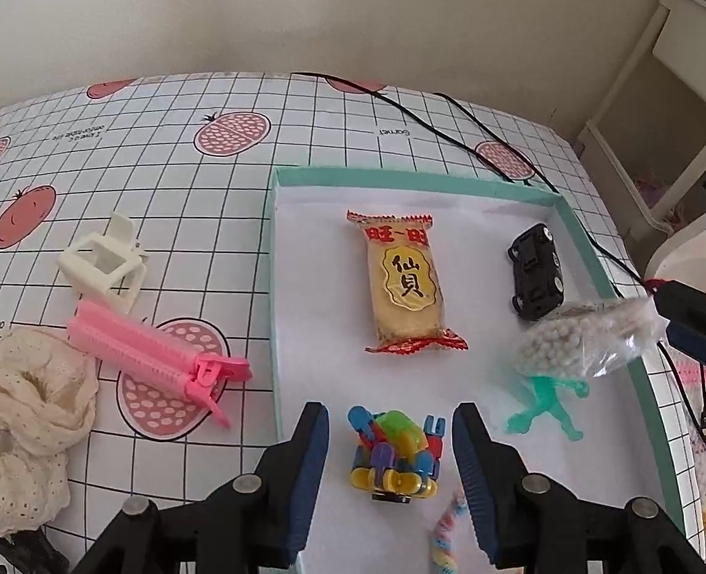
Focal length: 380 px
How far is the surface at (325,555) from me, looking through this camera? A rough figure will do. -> It's roughly 14 cm from the lens.
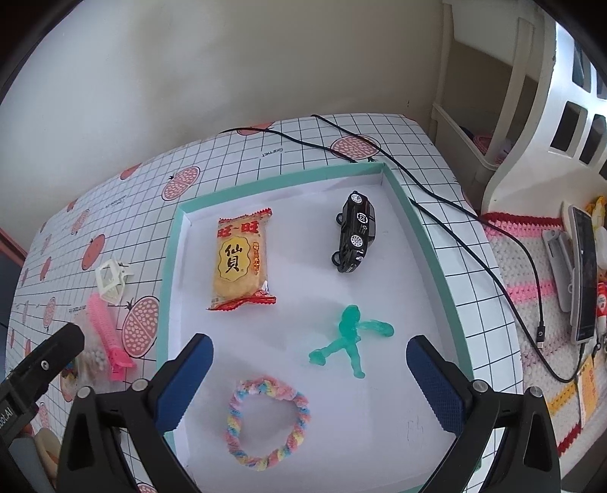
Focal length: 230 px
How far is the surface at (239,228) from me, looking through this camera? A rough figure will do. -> It's roughly 20 cm from the lens.
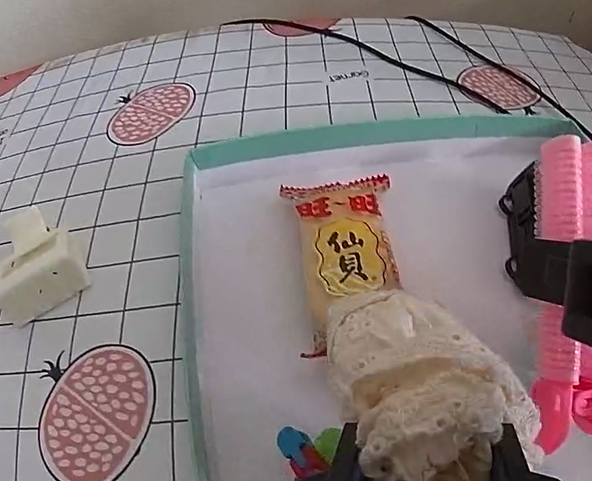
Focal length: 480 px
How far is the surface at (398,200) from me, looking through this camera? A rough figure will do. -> It's roughly 26 cm from the lens.
